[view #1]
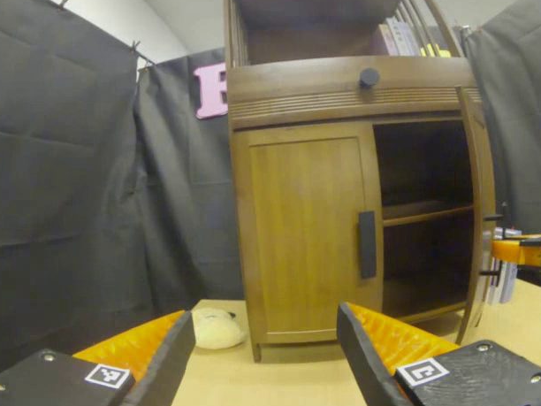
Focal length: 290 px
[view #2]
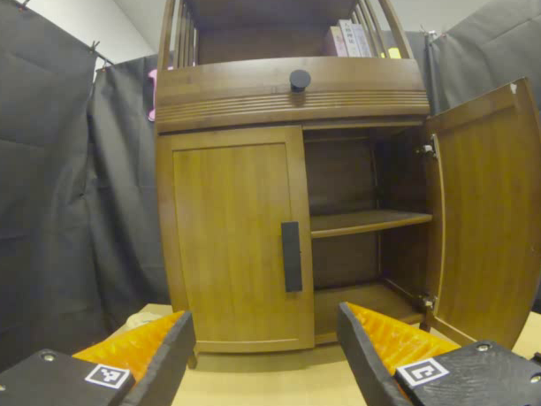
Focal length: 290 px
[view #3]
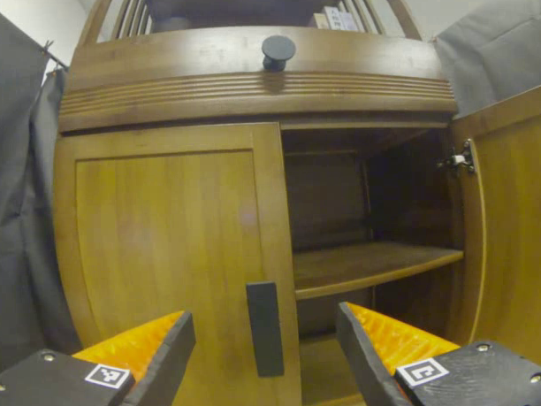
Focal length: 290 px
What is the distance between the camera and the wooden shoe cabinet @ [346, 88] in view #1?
The camera is 20.3 in from the wooden shoe cabinet @ [346, 88] in view #1.
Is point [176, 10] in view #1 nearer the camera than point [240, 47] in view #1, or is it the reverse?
Closer: point [240, 47] in view #1
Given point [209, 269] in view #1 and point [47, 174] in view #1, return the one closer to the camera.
Should be point [47, 174] in view #1.
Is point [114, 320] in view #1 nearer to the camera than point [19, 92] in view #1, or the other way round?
Point [19, 92] in view #1 is closer to the camera.
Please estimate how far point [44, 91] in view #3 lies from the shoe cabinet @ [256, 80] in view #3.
Just about 53.5 in.
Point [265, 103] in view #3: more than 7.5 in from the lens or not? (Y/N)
Y.
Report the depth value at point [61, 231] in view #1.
Estimated at 31.8 in.
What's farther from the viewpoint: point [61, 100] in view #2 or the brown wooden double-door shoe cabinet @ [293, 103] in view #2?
Looks like point [61, 100] in view #2.
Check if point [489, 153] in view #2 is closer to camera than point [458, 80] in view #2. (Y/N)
Y.
